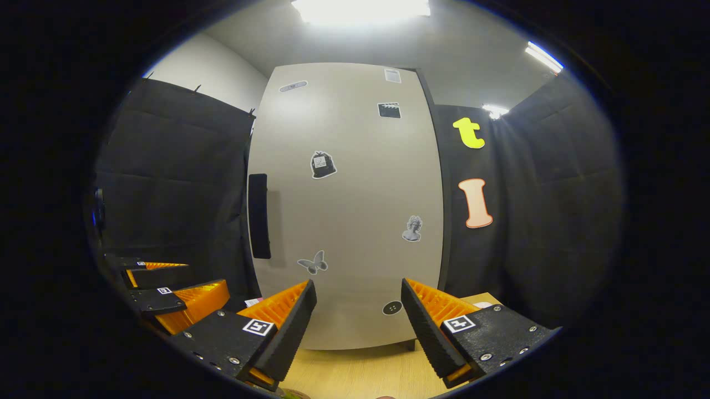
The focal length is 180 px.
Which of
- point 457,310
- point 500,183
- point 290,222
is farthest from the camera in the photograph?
point 500,183

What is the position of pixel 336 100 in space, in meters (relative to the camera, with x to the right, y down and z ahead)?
(-0.039, -0.241, 0.301)

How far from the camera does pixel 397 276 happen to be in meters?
0.294

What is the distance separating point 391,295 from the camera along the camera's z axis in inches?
11.45

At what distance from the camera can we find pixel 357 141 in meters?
0.301

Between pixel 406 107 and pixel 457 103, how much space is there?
1.065 meters

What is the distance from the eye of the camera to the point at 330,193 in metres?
0.293

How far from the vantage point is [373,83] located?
1.016 feet

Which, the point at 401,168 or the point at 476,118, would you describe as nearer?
the point at 401,168

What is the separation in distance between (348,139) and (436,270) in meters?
0.329

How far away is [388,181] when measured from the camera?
30.1 cm

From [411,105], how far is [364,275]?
1.319 feet

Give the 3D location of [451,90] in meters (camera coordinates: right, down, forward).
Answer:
(0.753, -1.008, 0.948)

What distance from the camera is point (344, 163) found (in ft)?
0.975

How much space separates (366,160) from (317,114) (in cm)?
14.6

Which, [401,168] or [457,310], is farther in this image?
[401,168]

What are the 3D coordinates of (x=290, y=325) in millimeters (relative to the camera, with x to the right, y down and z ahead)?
(-39, 83, 76)

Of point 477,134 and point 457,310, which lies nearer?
point 457,310

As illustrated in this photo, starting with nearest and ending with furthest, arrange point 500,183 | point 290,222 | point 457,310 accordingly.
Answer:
point 457,310, point 290,222, point 500,183

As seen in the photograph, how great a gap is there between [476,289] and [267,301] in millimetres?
1035

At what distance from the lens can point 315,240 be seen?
0.941 feet

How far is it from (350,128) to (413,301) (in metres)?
0.315

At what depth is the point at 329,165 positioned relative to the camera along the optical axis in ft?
0.968
